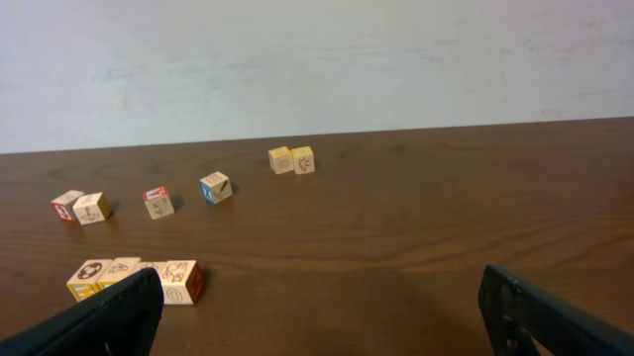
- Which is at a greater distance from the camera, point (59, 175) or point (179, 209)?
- The farther one is point (59, 175).
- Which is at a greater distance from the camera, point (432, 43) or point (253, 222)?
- The farther one is point (432, 43).
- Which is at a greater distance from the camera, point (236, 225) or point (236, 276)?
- The farther one is point (236, 225).
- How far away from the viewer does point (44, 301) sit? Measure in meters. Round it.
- The camera is 0.32 metres from point (44, 301).
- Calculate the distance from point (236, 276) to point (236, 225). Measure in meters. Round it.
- Roughly 0.08 metres.
